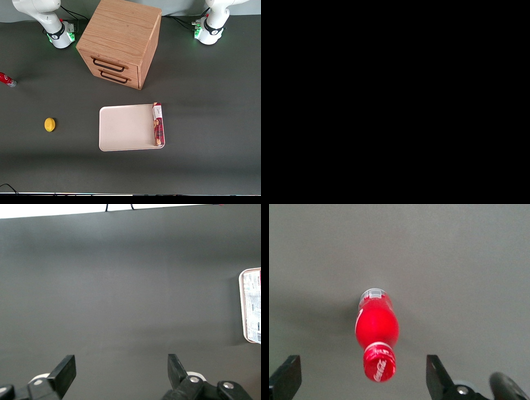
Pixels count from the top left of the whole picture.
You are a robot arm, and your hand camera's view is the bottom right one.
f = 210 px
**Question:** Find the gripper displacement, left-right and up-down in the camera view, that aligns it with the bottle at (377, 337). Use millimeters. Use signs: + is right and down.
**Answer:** (12, -2)

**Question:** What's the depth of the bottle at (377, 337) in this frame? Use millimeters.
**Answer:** 192

